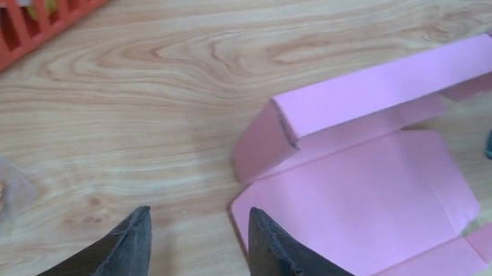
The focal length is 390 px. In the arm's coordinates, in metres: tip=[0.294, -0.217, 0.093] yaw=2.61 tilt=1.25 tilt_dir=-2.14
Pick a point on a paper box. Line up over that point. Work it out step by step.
Paper box: at (356, 181)
Spot straight below the gripper: (182, 249)
Error right in the image ≈ 0.114 m
Error up in the image ≈ 0.049 m
Image right, in the arm's axes = (cos(yaw), sin(yaw)) = (cos(2.61), sin(2.61)) = (-0.862, 0.507)
Image up, in the arm's axes = (-sin(yaw), cos(yaw)) = (-0.507, -0.862)
Move = error right × image right + error up × image up = 0.114 × (-0.862, 0.507) + 0.049 × (-0.507, -0.862) = (-0.123, 0.016) m
Target = tip + move = (0.294, -0.217) + (-0.123, 0.016) = (0.171, -0.201) m
Distance to move = √((-0.123)² + 0.016²) = 0.124 m
Lined up to begin with (within 0.02 m)? 0.124 ≥ 0.02, so no
